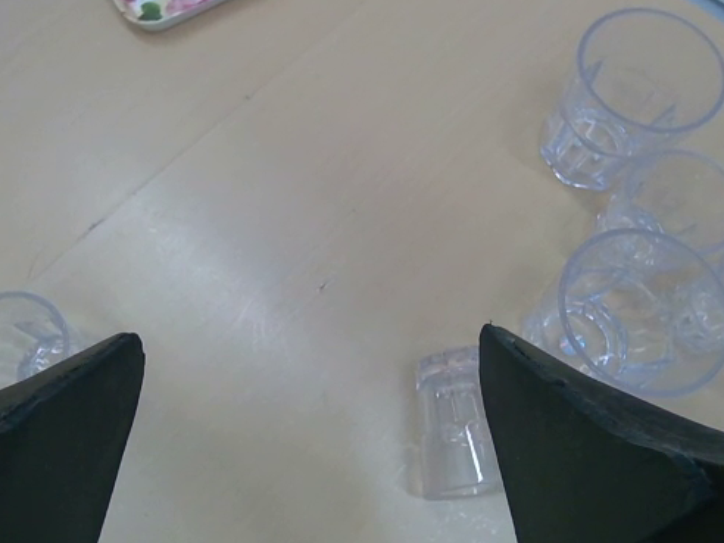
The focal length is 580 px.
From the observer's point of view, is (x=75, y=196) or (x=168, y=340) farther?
(x=75, y=196)

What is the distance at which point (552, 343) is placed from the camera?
0.37 metres

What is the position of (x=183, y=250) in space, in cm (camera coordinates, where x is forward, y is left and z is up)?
(37.3, 11.7, 1.3)

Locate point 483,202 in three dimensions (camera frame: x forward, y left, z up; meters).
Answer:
(0.397, -0.081, 0.047)

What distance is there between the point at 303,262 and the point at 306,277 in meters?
0.01

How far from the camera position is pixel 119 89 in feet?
1.34

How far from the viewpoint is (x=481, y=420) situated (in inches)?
13.81

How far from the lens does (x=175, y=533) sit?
0.32 meters

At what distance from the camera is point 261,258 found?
375 mm

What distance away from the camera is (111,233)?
375 mm

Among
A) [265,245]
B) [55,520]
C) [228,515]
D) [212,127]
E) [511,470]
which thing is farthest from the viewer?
[212,127]

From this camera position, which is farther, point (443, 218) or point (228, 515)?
point (443, 218)

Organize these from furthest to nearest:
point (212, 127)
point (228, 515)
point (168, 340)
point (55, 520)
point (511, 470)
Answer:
point (212, 127)
point (168, 340)
point (228, 515)
point (511, 470)
point (55, 520)

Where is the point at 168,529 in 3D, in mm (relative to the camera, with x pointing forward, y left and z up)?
(321, 109, -145)

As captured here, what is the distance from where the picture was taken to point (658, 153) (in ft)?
1.35

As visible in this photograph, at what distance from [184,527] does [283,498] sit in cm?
5.8

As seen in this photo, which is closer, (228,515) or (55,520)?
(55,520)

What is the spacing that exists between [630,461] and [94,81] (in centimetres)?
43.6

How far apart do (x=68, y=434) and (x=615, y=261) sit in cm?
35.6

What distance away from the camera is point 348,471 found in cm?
33.7

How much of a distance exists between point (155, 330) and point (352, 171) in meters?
0.17

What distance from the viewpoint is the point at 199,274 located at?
1.212ft

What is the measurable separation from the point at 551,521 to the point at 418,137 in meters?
0.34
